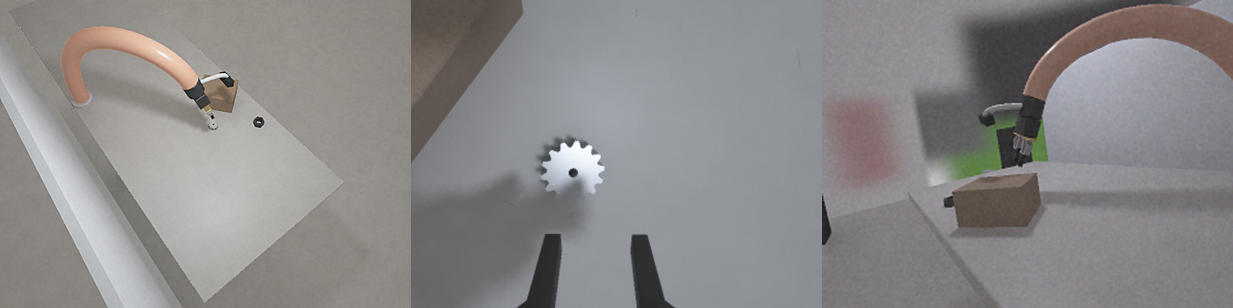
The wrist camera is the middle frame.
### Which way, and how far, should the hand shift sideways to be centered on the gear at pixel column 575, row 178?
Estimate: 1.4 centimeters left.

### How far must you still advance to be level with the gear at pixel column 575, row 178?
The gear at pixel column 575, row 178: 6.6 centimeters.

